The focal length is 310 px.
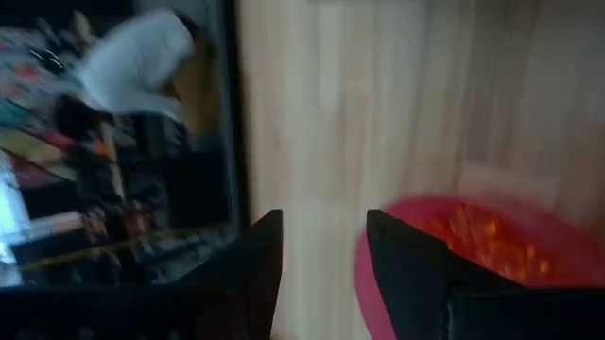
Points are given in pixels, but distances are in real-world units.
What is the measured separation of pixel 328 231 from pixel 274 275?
0.19m

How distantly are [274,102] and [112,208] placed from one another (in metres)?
2.60

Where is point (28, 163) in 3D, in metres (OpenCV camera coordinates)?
(-2.011, -0.069, 2.207)

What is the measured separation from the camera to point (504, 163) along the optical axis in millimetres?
145

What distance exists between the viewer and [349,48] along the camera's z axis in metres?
0.21

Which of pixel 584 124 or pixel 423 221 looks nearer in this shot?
pixel 584 124

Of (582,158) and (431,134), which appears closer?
(582,158)

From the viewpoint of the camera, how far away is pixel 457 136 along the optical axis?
0.16 meters

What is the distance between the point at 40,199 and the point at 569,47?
3.00m

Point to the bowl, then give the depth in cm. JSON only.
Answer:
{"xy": [367, 284], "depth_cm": 17.6}

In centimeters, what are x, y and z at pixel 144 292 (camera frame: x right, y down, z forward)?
(-1.9, 1.4, 3.5)

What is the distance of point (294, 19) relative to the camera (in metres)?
0.25

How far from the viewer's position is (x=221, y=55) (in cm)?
32.8

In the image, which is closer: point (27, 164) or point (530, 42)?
point (530, 42)

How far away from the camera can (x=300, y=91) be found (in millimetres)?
261

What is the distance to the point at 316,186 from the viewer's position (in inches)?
10.61

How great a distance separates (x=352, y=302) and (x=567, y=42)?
224 millimetres

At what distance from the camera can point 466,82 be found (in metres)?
0.15
